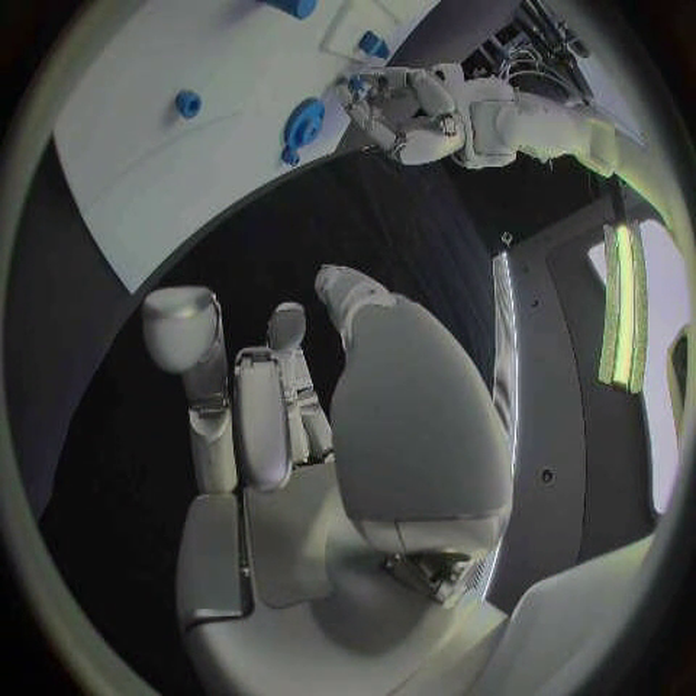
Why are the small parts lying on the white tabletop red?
They're blue, not red.

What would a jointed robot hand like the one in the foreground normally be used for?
It is normally used for grasping and handling objects.

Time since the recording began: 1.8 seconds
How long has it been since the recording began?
It has been 1.8 seconds since the recording began.

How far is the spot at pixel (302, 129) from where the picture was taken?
17.8 centimetres

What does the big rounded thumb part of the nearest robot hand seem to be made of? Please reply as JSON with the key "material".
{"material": "plastic"}

